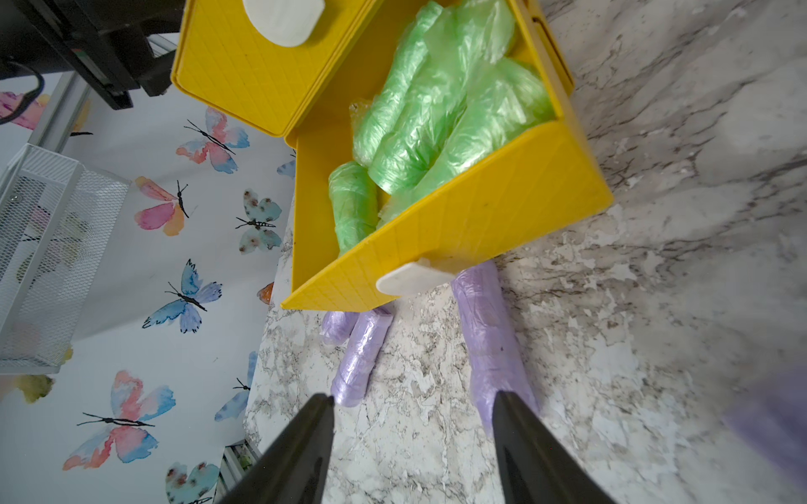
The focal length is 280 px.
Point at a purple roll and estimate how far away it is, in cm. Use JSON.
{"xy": [494, 355], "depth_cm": 18.3}
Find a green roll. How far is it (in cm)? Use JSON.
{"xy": [351, 187], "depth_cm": 21.6}
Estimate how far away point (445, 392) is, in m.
0.239
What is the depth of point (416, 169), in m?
0.177
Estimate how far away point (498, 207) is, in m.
0.108
